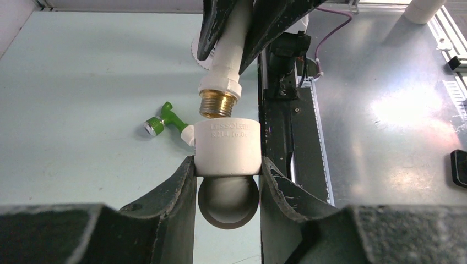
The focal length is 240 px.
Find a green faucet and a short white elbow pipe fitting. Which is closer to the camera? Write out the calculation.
Green faucet: at (167, 118), depth ~ 52.8 cm
Short white elbow pipe fitting: at (227, 141), depth ~ 11.8 cm
Compare the depths: 11.8 < 52.8
Closer: short white elbow pipe fitting
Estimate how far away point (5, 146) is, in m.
0.519
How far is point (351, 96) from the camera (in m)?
0.584
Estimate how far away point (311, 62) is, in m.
0.630
